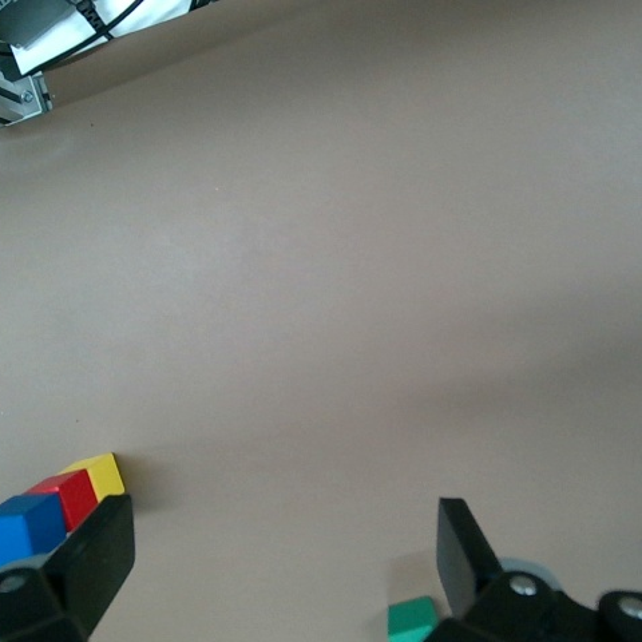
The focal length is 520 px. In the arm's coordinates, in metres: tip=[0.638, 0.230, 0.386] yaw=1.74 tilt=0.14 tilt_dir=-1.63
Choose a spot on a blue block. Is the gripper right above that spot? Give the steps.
Blue block: at (23, 527)
Going straight down, the gripper lands at: (364, 348)
Error right in the image: about -0.291 m
Error up in the image: about -0.140 m
Image right, in the arm's axes = (cos(yaw), sin(yaw)) = (cos(1.74), sin(1.74)) = (-0.168, 0.986)
Image up, in the arm's axes = (-sin(yaw), cos(yaw)) = (-0.986, -0.168)
Move = error right * image right + error up * image up = -0.291 * (-0.168, 0.986) + (-0.140) * (-0.986, -0.168) = (0.187, -0.263) m
New position = tip + move = (0.638, 0.230) + (0.187, -0.263) = (0.825, -0.033) m
Length of the move = sqrt(0.187^2 + (-0.263)^2) = 0.323 m
Lined up (within 0.02 m)? 0.323 >= 0.02, so no
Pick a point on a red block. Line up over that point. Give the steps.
Red block: at (74, 488)
Going straight down, the gripper lands at: (364, 348)
Error right in the image: about -0.290 m
Error up in the image: about -0.135 m
Image right, in the arm's axes = (cos(yaw), sin(yaw)) = (cos(1.74), sin(1.74)) = (-0.168, 0.986)
Image up, in the arm's axes = (-sin(yaw), cos(yaw)) = (-0.986, -0.168)
Move = error right * image right + error up * image up = -0.290 * (-0.168, 0.986) + (-0.135) * (-0.986, -0.168) = (0.182, -0.263) m
New position = tip + move = (0.638, 0.230) + (0.182, -0.263) = (0.820, -0.033) m
Length of the move = sqrt(0.182^2 + (-0.263)^2) = 0.320 m
Already lined up (within 0.02 m)? 0.320 >= 0.02, so no
